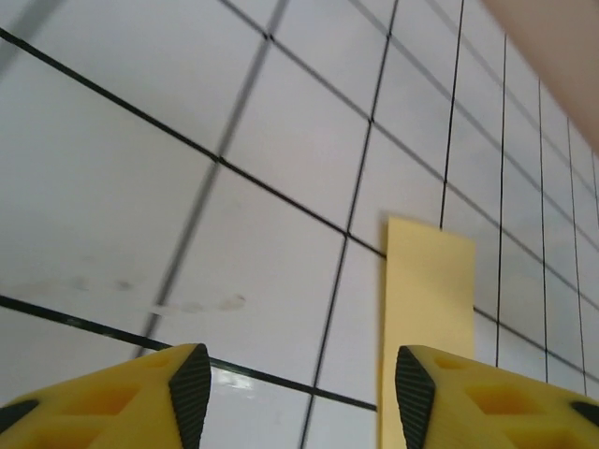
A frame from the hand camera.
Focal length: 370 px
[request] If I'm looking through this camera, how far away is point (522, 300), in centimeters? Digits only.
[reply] 38.3
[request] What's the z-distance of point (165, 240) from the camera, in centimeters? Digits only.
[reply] 17.8
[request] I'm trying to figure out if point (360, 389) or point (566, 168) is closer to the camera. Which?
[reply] point (360, 389)
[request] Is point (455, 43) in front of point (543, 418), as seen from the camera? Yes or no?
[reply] no
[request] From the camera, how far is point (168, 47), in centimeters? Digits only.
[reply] 19.9
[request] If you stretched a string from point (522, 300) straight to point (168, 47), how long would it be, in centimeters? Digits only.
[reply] 39.7
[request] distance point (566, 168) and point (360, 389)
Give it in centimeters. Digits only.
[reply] 51.3
